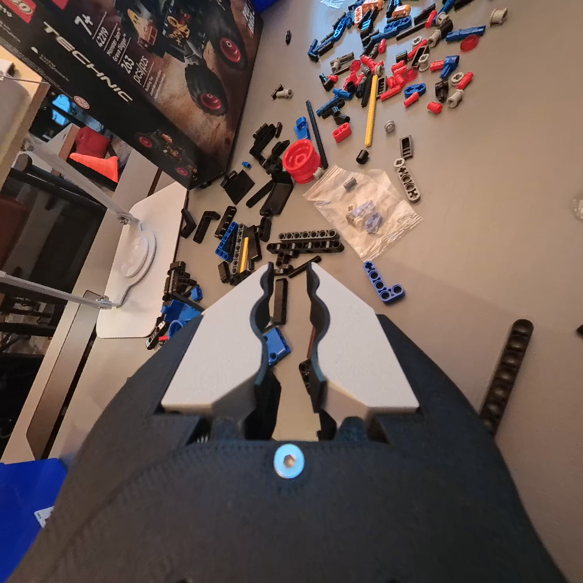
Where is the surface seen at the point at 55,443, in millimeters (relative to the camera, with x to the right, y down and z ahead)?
(-332, 214, 344)

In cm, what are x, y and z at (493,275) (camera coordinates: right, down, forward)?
(11.1, -0.9, 13.5)

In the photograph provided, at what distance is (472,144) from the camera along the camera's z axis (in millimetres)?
159

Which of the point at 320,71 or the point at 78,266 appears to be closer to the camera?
the point at 320,71

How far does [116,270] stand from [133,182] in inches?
7.39

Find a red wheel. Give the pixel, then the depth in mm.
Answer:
(301, 161), 220 mm

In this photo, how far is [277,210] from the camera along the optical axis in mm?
233

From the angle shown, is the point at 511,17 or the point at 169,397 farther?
the point at 511,17

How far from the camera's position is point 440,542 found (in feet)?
0.13

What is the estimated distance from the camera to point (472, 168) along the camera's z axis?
0.15m

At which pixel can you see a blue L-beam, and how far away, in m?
(381, 284), 0.162 m

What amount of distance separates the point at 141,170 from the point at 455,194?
0.51 metres

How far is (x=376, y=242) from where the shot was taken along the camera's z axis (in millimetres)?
173

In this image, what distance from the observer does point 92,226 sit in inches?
44.59

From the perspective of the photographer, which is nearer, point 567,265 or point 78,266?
point 567,265

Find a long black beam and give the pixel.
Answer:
(508, 369)

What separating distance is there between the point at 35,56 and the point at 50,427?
45.2cm

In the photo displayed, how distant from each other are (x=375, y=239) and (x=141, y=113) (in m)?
0.24

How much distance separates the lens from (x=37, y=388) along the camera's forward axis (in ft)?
1.42

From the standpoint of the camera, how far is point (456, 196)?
0.16 meters

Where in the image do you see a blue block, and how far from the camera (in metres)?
[277,345], 0.187 metres
